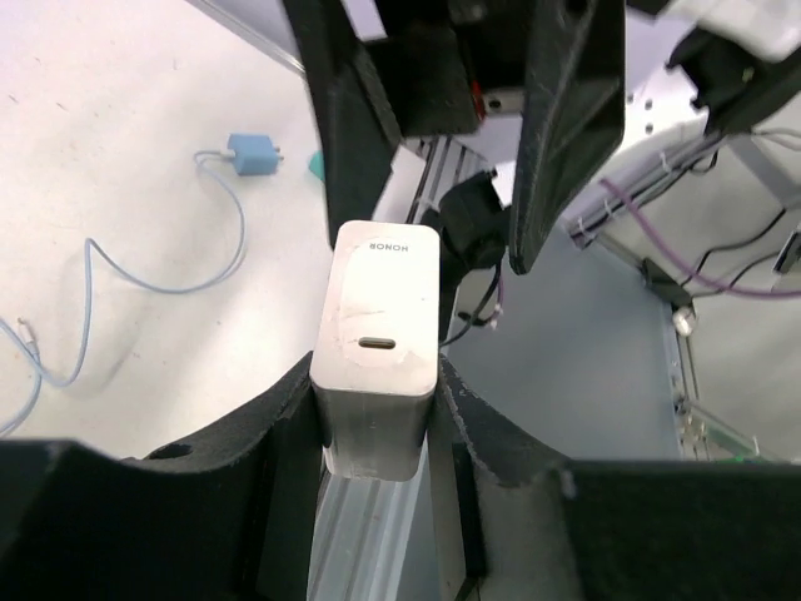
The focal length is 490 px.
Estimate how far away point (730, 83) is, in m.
0.410
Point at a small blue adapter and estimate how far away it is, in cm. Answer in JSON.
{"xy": [250, 153], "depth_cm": 53.5}
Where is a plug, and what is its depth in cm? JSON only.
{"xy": [25, 328], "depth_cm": 36.5}
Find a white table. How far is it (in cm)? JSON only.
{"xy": [100, 113], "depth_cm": 49.4}
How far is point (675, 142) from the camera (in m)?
0.448
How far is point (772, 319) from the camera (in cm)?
104.2
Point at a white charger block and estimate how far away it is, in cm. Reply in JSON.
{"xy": [376, 339], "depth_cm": 11.8}
